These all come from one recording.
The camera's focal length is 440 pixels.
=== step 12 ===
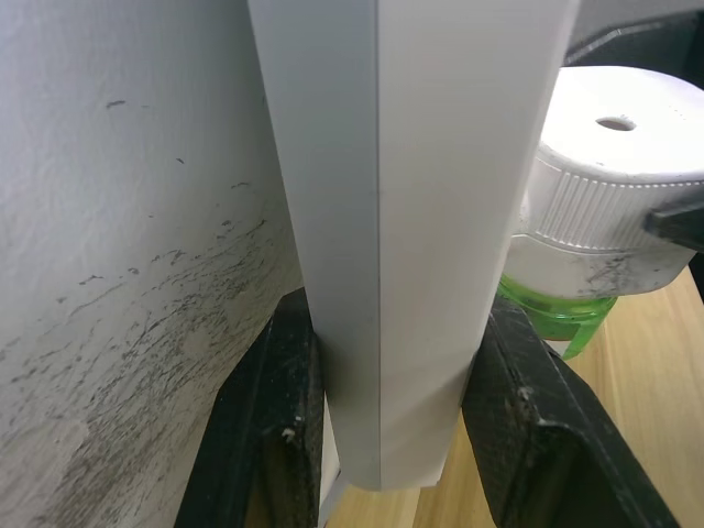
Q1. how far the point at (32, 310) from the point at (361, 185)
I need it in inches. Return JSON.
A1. {"value_in": 2.1}

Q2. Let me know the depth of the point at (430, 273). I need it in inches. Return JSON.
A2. {"value_in": 2.3}

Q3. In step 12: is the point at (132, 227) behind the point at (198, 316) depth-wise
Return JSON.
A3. {"value": false}

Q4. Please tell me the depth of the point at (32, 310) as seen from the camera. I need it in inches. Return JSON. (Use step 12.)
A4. {"value_in": 2.6}

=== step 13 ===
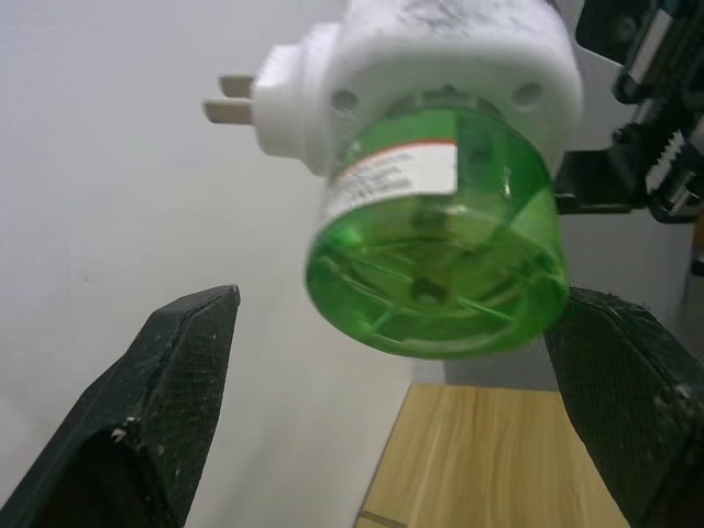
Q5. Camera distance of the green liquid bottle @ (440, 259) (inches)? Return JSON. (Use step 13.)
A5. {"value_in": 2.7}

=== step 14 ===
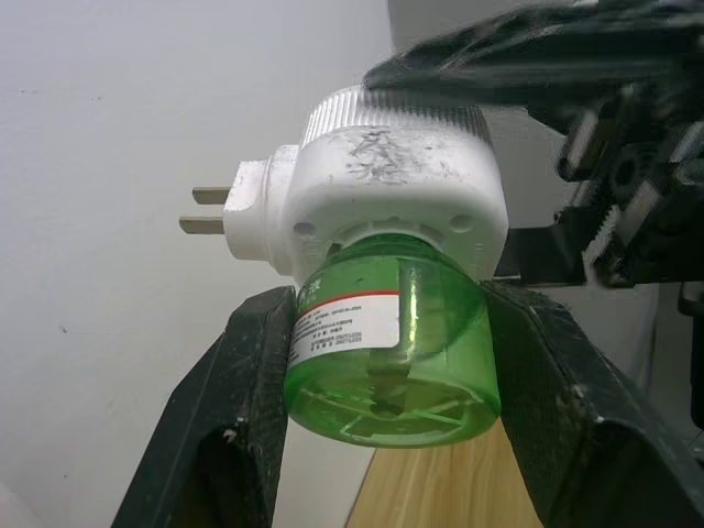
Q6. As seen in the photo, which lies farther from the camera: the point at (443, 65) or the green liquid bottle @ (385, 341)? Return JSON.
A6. {"value": "point at (443, 65)"}

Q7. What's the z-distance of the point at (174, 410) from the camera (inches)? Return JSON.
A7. {"value_in": 2.4}

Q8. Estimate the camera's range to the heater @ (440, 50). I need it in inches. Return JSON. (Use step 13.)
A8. {"value_in": 2.7}

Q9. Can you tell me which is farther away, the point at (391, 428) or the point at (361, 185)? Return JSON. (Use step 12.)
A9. {"value": "point at (391, 428)"}

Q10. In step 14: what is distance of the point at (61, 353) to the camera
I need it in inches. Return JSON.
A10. {"value_in": 7.1}

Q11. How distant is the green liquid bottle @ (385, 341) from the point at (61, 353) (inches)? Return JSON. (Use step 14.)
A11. {"value_in": 6.8}

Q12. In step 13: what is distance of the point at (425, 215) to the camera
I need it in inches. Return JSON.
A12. {"value_in": 2.5}

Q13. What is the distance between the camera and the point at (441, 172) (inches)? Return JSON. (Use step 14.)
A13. {"value_in": 3.3}

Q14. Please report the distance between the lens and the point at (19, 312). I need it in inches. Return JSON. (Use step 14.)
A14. {"value_in": 6.5}

